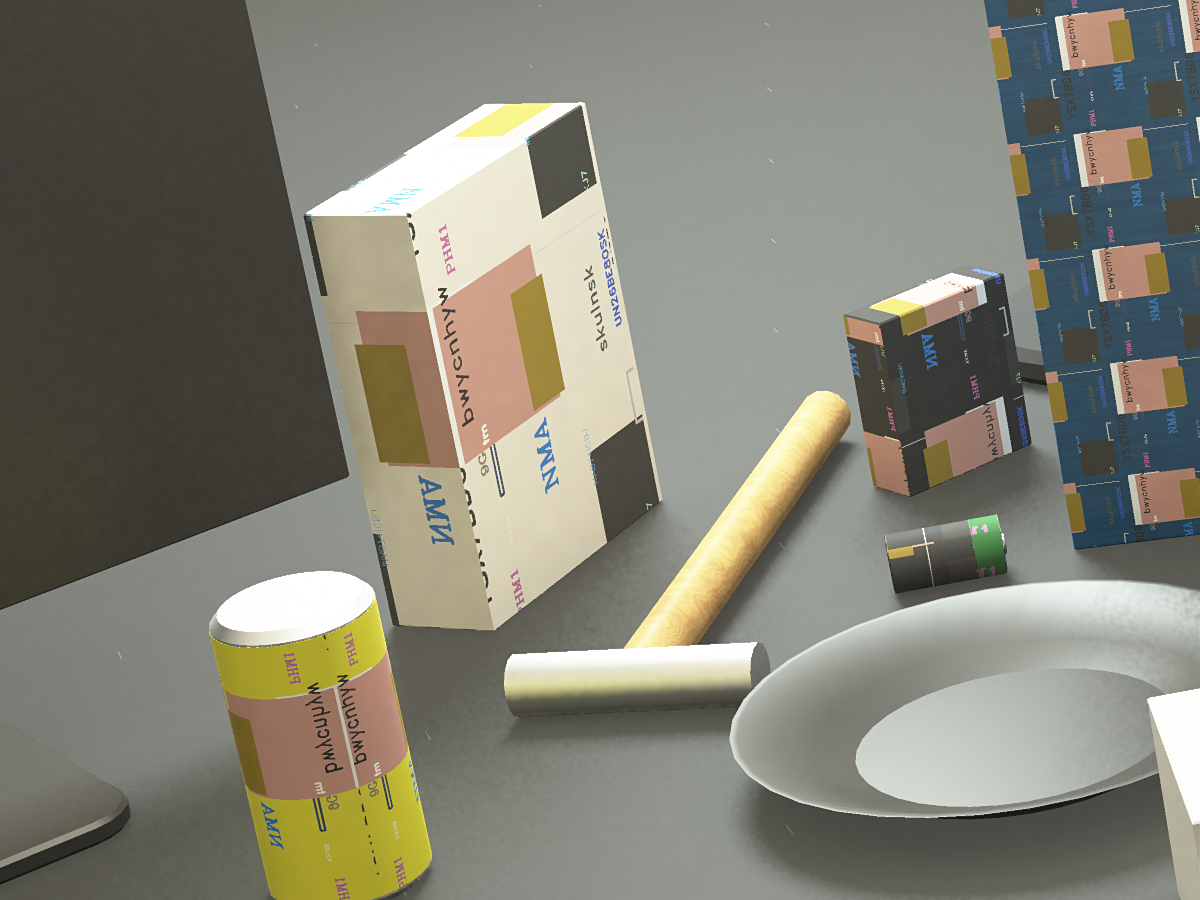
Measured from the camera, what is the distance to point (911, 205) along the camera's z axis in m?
2.561

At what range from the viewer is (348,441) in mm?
2364

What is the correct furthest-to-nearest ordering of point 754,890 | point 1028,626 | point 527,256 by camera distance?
point 527,256 > point 1028,626 > point 754,890

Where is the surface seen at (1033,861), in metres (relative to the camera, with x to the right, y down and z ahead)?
(0.163, 0.155, 1.756)

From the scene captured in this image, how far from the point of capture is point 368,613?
1.804 metres

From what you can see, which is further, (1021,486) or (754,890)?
(1021,486)

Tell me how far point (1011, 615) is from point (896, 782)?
13.4 centimetres

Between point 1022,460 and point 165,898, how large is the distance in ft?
1.637

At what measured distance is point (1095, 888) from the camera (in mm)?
1724

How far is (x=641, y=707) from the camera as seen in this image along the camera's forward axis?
195.3cm

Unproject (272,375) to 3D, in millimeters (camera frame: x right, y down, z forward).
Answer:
(-143, -32, 2028)

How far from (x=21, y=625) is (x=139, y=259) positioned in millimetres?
283

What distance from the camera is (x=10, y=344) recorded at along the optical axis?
1960 mm

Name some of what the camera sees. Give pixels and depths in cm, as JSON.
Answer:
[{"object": "box", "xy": [485, 363], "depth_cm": 206.8}, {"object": "battery", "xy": [946, 554], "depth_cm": 201.7}]

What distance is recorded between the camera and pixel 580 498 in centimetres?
213.6

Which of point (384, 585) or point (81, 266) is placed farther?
point (384, 585)

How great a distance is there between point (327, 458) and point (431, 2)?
1.197 metres

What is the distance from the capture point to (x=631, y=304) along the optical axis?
2488 mm
